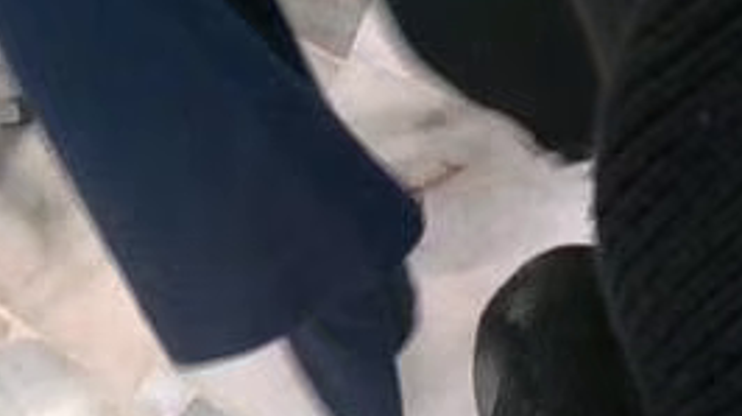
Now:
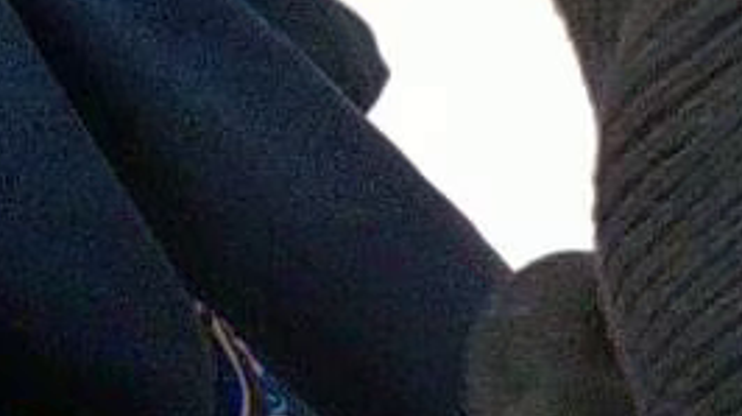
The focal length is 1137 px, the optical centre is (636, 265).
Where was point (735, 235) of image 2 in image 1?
moved
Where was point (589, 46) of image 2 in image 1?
on the gripper
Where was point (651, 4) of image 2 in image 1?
on the gripper
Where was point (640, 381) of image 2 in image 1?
on the gripper
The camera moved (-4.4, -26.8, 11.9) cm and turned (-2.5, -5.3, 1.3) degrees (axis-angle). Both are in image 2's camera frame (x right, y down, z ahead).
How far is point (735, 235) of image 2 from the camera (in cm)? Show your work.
Same point in image 1: it moved, so can't triangulate
Depth ≈ 5.9 cm
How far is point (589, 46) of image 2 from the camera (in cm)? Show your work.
Same point in image 1: it moves with the camera, so can't triangulate
Depth ≈ 6.9 cm
